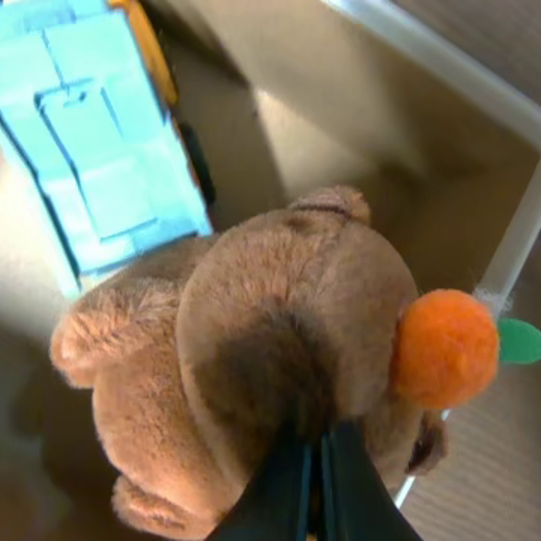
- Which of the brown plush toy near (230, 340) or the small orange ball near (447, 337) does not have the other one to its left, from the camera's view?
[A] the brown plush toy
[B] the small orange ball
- [A]
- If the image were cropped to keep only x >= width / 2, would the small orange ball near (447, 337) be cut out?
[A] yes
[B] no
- [B]
